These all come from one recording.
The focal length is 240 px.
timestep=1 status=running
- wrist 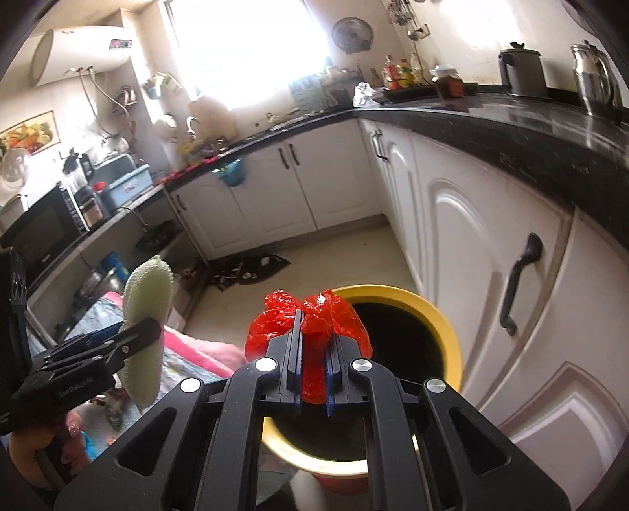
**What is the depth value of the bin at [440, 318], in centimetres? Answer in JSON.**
{"estimate_cm": 26.2}

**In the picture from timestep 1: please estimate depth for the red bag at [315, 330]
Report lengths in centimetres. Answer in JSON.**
{"estimate_cm": 9.9}

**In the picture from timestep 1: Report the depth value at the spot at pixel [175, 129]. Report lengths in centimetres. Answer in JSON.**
{"estimate_cm": 149.7}

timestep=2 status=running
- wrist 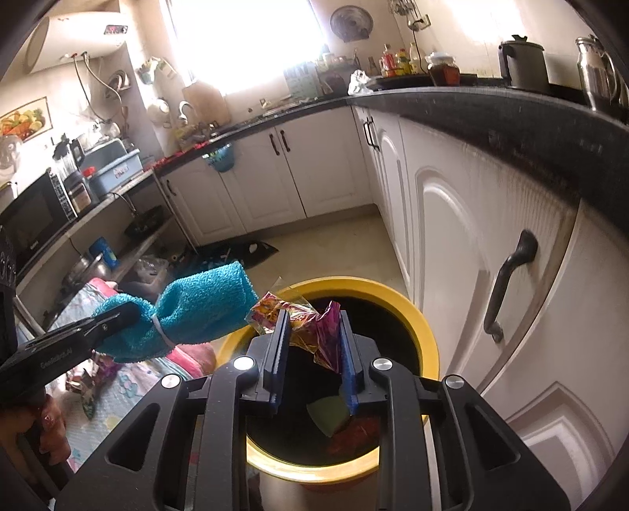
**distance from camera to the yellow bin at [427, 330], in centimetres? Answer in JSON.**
{"estimate_cm": 23.3}

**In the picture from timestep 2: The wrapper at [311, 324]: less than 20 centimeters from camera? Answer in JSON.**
{"estimate": true}

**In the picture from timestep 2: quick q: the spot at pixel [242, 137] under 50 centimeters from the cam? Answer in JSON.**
{"estimate": false}

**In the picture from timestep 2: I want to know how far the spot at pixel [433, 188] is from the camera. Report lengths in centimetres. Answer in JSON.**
{"estimate_cm": 31.8}

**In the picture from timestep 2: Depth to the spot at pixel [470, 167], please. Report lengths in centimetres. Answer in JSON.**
{"estimate_cm": 18.5}

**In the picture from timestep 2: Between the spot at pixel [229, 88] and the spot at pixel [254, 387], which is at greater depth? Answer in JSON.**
{"estimate": "spot at pixel [229, 88]"}

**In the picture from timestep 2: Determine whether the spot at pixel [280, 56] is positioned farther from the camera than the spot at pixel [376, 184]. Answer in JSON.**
{"estimate": true}

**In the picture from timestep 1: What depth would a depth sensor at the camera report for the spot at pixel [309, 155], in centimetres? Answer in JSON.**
{"estimate_cm": 121.7}

